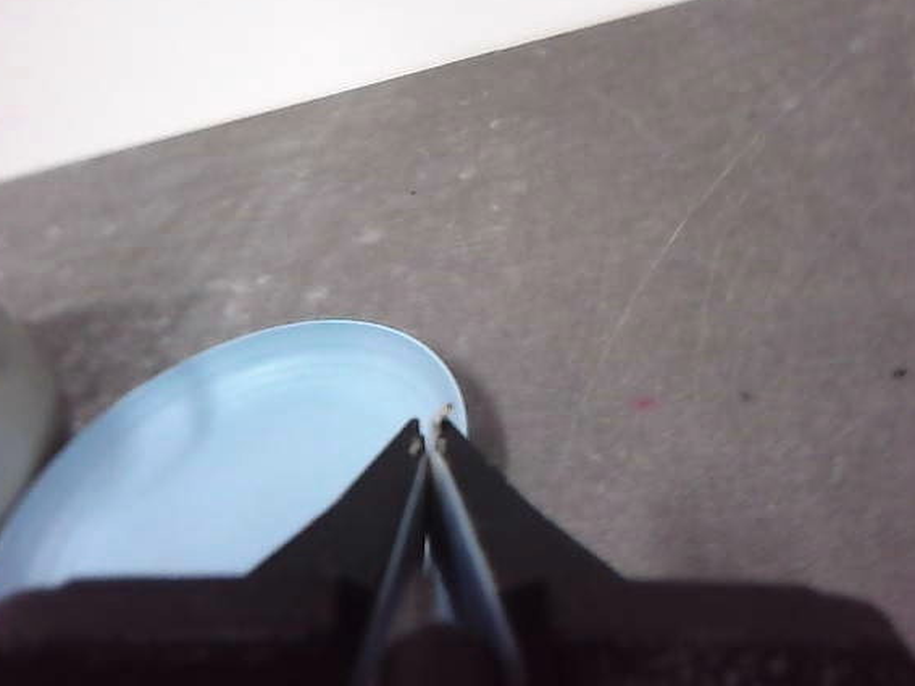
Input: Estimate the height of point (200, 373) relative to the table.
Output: approximately 1.9 centimeters
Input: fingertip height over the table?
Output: approximately 12.2 centimeters
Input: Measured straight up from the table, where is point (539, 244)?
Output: approximately 0.0 centimeters
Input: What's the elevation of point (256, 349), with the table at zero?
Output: approximately 2.0 centimeters
